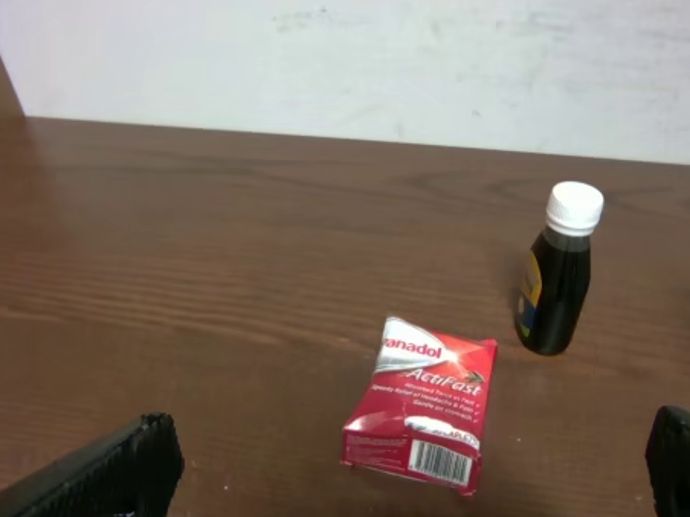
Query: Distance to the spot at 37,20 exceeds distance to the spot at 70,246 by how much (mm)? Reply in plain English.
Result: That's about 151 mm.
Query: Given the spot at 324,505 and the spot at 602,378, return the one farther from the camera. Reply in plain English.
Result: The spot at 602,378.
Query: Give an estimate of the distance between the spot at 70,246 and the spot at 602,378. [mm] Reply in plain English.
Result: Around 425 mm.
